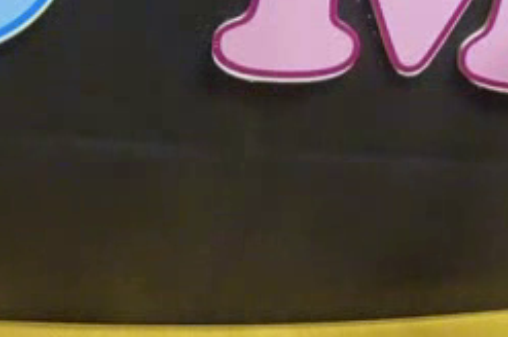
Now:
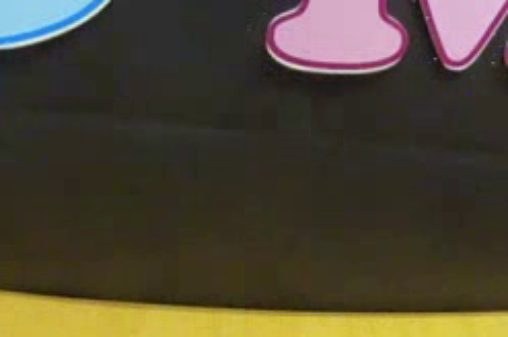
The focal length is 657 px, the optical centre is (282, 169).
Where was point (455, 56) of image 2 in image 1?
[407, 61]
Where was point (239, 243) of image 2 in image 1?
[185, 259]
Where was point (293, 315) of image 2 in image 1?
[242, 329]
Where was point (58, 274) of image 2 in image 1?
out of view
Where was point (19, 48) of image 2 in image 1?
out of view
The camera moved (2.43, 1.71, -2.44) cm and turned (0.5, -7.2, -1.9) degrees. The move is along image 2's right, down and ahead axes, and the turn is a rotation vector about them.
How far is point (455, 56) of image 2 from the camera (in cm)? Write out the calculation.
In image 1: (407, 61)
Lens distortion: too large to triangulate
Estimated depth: about 52.9 cm
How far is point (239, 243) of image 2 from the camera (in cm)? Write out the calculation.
In image 1: (185, 259)
Lens distortion: too large to triangulate
Estimated depth: about 62.6 cm
